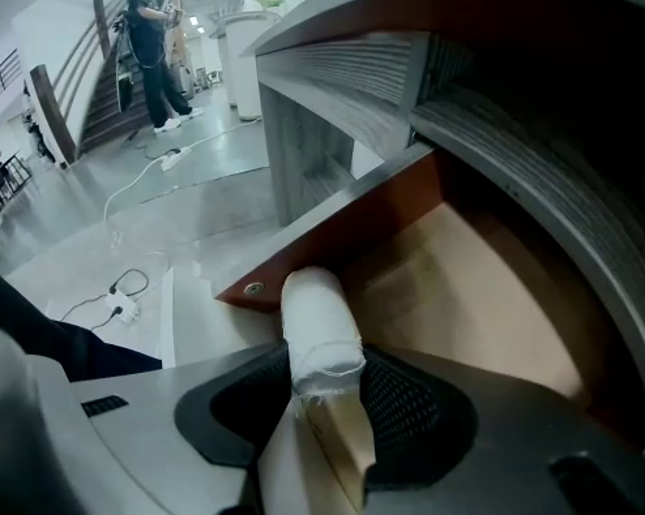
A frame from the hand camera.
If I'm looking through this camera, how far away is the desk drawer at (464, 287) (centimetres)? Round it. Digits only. 9
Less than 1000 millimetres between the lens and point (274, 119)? yes
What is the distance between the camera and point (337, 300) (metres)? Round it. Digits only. 0.11
